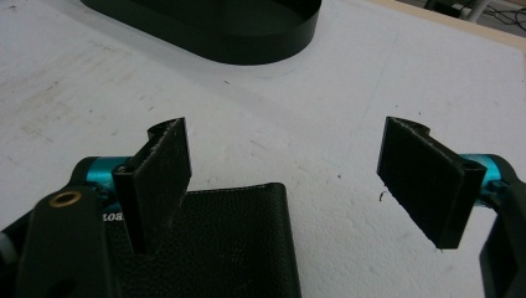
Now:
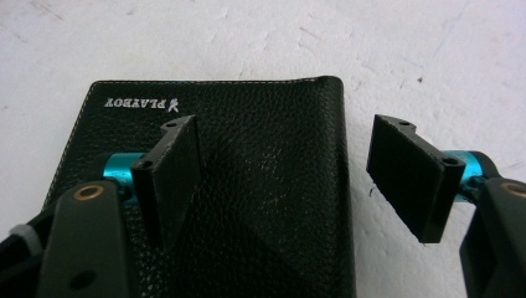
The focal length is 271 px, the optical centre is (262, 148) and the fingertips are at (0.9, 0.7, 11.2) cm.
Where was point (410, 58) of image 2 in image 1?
[330, 160]
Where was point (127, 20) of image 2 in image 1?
[111, 140]
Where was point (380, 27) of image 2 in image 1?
[308, 138]
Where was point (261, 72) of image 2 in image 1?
[224, 179]
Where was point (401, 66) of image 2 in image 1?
[325, 166]
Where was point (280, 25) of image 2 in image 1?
[236, 139]
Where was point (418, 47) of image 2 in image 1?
[335, 151]
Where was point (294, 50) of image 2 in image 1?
[248, 159]
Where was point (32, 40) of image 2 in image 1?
[24, 161]
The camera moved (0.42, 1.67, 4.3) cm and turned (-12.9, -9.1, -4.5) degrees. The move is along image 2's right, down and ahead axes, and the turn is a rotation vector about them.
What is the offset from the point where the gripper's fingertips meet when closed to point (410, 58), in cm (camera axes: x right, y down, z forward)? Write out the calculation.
In image 1: (330, 160)
Lens distortion: small
Without the rotation = (330, 160) rotated by (12.9, 9.1, 4.5) degrees = (381, 105)
Shift in y = 105 - 58 = 47 px
Pixels from centre = 105 - 148 = -43 px
Depth = (focal length * move down - pixels from centre * move ahead) / shift = (271 * 1.67 - (-43) * 4.3) / 47 = (452.57 - (-184.9)) / 47 = 637.47 / 47 = 13.6 cm
Right of the camera = (x - centre x) * depth / focal length = (410 - 262) * 13.6 / 271 = 7.4 cm
Down from the camera = (y - centre y) * depth / focal length = (58 - 148) * 13.6 / 271 = -4.5 cm
Offset = (right, down, depth) - fingertips = (7.4, -4.5, 13.6) - (0.9, 0.7, 11.2) = (6.5, -5.2, 2.4) cm
Between the fingers? no
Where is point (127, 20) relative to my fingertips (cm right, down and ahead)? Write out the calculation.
In image 1: (111, 140)
Lens distortion: small
Without the rotation = (111, 140) rotated by (12.9, 9.1, 4.5) degrees = (162, 70)
Shift in y = 70 - 20 = 50 px
Pixels from centre = 70 - 148 = -78 px
Depth = (focal length * move down - pixels from centre * move ahead) / shift = (271 * 1.67 - (-78) * 4.3) / 50 = (452.57 - (-335.4)) / 50 = 787.97 / 50 = 15.8 cm
Right of the camera: about -8.0 cm
Down from the camera: about -7.6 cm
Offset = (right, down, depth) - fingertips = (-8.0, -7.6, 15.8) - (0.9, 0.7, 11.2) = (-8.9, -8.3, 4.6) cm
Between the fingers? no
